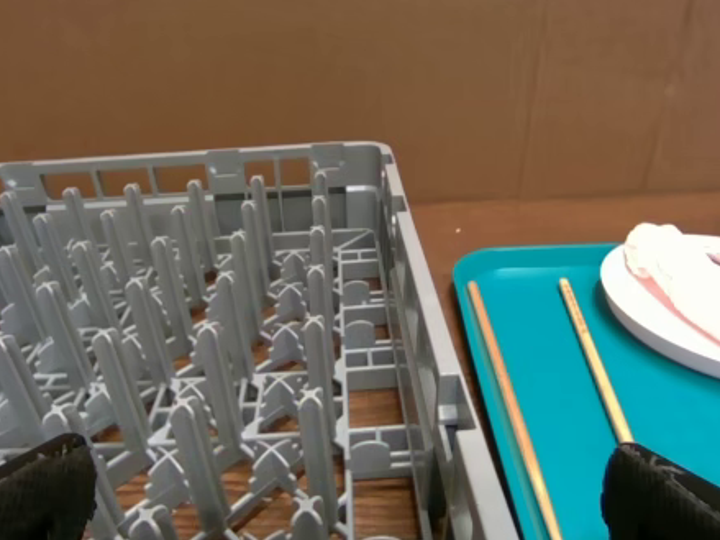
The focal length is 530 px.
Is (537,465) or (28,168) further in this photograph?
(28,168)

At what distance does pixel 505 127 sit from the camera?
0.581m

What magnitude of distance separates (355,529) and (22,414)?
19.3 centimetres

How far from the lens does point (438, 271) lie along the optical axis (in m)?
0.478

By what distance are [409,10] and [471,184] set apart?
0.197 m

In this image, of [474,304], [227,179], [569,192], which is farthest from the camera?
[569,192]

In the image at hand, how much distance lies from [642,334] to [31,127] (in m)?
0.626

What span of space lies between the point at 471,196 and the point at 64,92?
458 mm

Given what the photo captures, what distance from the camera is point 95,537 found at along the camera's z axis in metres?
0.244

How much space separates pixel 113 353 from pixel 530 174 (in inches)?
19.28

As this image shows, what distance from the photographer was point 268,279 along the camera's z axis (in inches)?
16.65

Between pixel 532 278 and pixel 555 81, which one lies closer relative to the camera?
pixel 532 278

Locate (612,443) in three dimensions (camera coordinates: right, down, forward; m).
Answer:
(0.144, 0.099, 0.304)

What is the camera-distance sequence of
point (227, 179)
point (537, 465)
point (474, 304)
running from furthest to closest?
1. point (227, 179)
2. point (474, 304)
3. point (537, 465)

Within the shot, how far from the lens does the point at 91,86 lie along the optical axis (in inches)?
21.88

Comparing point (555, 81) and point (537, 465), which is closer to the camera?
point (537, 465)

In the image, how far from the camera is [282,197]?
49.8 cm

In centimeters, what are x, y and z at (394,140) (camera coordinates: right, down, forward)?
(3.8, -14.2, 58.8)

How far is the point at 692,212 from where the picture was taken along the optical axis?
1.818 ft

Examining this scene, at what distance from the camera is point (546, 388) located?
0.345m

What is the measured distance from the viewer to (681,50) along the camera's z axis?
0.542m

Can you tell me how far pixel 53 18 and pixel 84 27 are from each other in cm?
3.0

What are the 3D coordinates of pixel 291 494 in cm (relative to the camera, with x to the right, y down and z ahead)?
(-3.6, 11.9, 28.0)
